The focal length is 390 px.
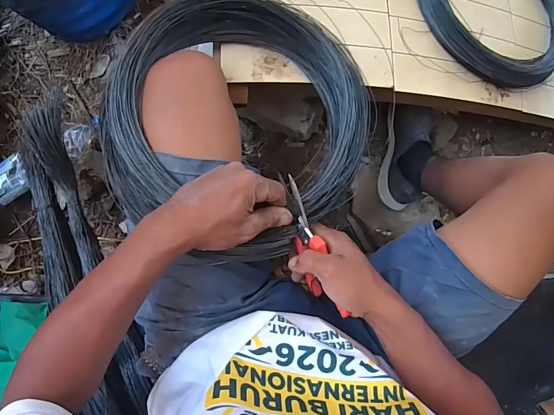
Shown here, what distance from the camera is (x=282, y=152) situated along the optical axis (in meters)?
0.817

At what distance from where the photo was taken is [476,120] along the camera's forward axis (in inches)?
33.63

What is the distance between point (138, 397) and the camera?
53.9 cm

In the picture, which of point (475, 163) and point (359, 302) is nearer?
point (359, 302)

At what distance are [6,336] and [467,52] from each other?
874mm

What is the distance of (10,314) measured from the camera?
0.495 m

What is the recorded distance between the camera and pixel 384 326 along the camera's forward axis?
39.5cm

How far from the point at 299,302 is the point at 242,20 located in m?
0.388

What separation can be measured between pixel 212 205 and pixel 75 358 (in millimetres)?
190

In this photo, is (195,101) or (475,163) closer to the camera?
(195,101)

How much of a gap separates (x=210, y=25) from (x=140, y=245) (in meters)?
0.320

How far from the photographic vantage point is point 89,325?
0.991 feet

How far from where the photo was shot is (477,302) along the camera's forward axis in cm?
38.4

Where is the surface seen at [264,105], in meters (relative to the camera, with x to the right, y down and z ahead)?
(-0.024, -0.198, 0.734)

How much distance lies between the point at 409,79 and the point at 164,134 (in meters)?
0.364

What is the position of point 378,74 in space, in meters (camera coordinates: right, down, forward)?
(0.146, -0.194, 0.525)

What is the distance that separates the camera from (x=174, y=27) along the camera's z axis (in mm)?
442

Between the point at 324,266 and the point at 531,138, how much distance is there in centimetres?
84.0

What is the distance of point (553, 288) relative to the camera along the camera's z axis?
671mm

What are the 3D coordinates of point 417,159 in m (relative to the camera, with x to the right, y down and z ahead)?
(0.278, -0.098, 0.728)
